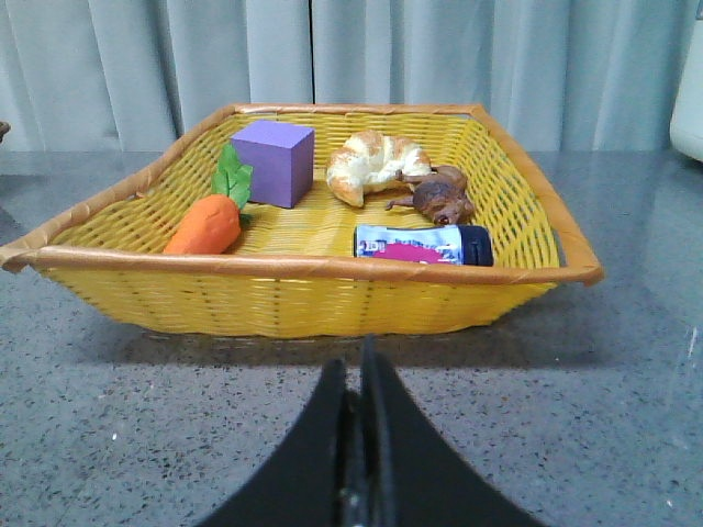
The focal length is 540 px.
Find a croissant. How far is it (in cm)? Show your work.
Pixel: (363, 167)
Edges: (328, 185), (414, 142)
Span in pixels = √((414 − 328)² + (185 − 142)²) = 96 px
Real span ≈ 9.3 cm
Depth = focal length × real span / span in pixels = 540 × 9.3 / 96 = 52.3 cm
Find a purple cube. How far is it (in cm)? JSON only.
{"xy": [279, 148], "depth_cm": 47.0}
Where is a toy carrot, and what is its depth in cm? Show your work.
Pixel: (209, 230)
Edges: (199, 200), (240, 224)
Span in pixels = √((240 − 199)² + (224 − 200)²) = 48 px
Real span ≈ 3.5 cm
Depth = focal length × real span / span in pixels = 540 × 3.5 / 48 = 39.4 cm
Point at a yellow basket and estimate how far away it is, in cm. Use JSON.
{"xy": [291, 280], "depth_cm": 25.6}
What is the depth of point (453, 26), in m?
0.681
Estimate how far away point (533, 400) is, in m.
0.260
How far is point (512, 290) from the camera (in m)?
0.257
